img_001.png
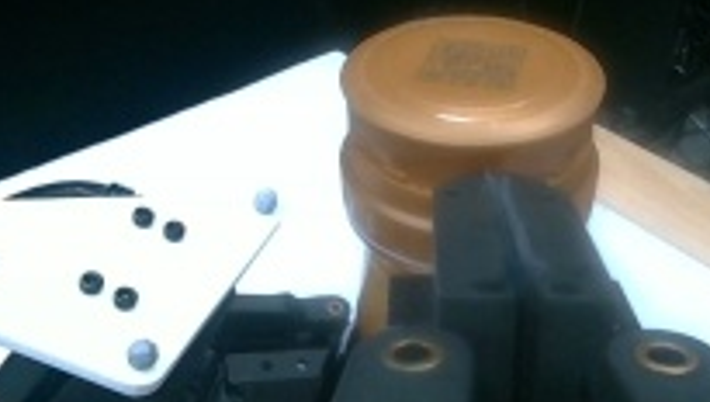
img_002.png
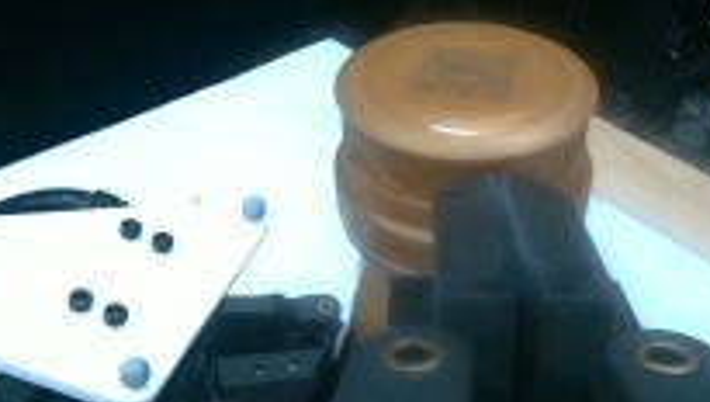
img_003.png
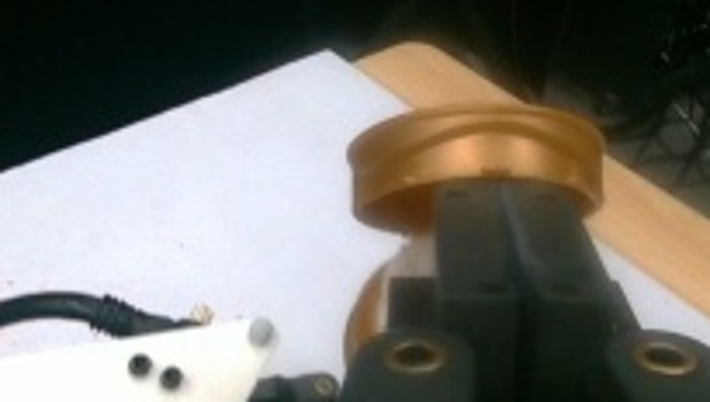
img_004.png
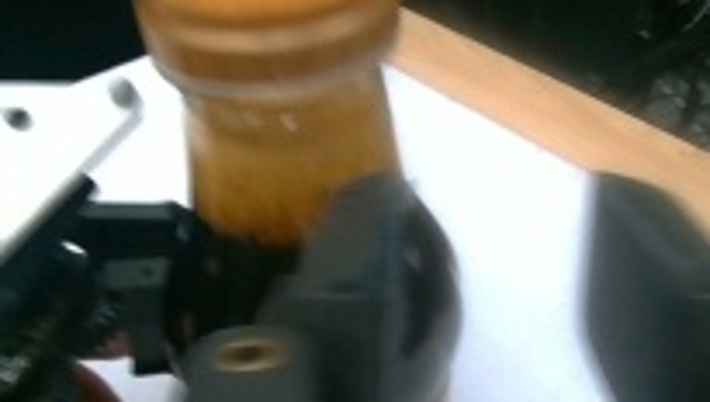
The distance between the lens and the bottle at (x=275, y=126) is 119 mm.
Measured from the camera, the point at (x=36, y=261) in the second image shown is 143 mm away.
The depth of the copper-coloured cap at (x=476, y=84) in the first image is 96 mm.
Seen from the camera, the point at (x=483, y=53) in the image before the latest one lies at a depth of 1514 mm.
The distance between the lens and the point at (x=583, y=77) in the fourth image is 1568 mm.
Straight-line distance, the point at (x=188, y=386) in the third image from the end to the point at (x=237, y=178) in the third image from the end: 305 mm.
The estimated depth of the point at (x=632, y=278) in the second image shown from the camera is 404 mm.
